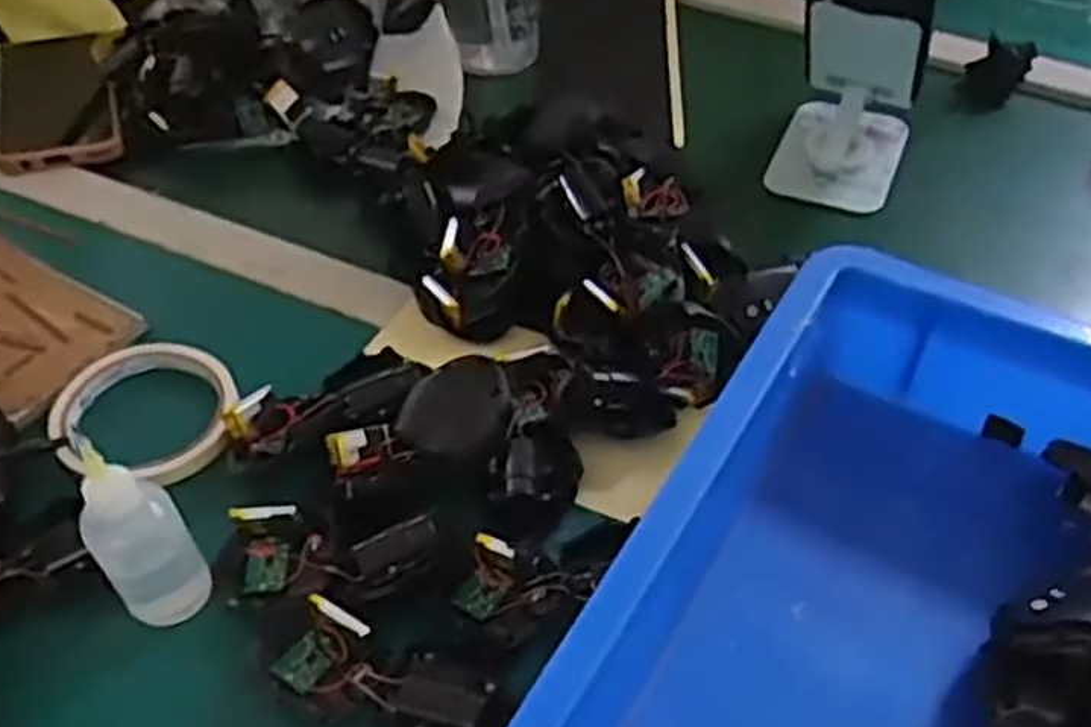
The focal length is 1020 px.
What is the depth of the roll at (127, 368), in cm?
52.4
